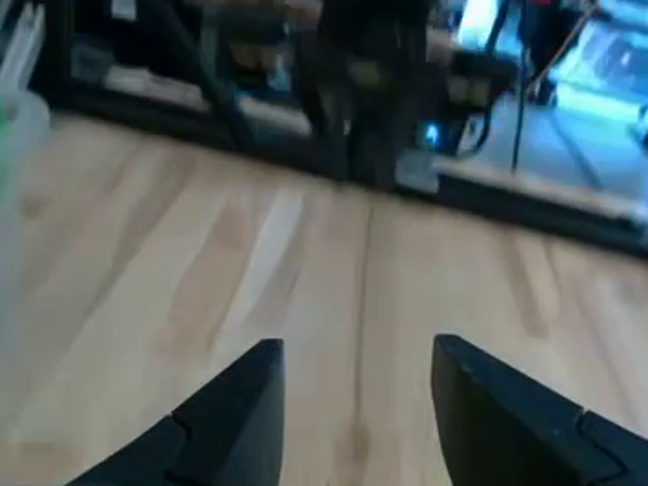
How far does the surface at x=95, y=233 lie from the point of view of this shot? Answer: 48.1 centimeters
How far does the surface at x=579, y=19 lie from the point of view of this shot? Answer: 385.7 centimeters
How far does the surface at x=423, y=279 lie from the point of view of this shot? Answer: 53.8 centimeters
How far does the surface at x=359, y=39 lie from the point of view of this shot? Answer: 35.7 centimeters
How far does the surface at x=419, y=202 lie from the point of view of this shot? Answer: 67.5 centimeters
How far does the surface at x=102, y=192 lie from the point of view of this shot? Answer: 54.0 centimeters
